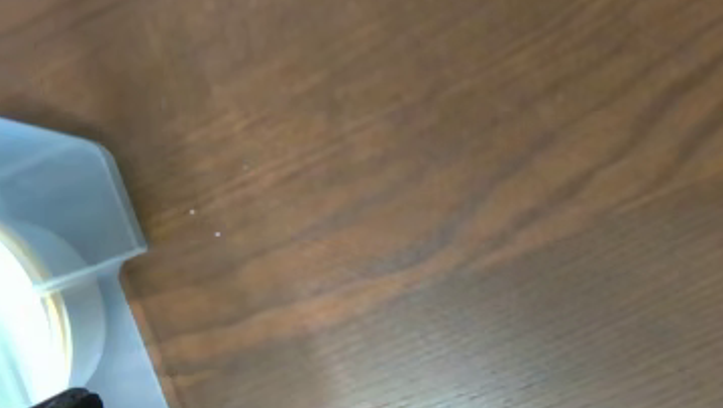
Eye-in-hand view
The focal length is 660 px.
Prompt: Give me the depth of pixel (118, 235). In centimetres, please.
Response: around 34.7 centimeters

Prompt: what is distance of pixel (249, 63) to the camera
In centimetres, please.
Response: around 33.5 centimeters

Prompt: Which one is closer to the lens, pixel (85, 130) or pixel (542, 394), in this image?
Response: pixel (542, 394)

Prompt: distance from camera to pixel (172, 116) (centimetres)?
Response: around 34.6 centimeters

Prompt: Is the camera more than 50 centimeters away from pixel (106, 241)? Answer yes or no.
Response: no

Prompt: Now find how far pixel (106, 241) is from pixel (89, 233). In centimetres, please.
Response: around 0.9 centimeters

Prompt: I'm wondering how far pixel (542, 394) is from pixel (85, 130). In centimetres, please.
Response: around 27.0 centimeters

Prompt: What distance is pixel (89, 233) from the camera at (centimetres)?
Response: around 34.1 centimeters

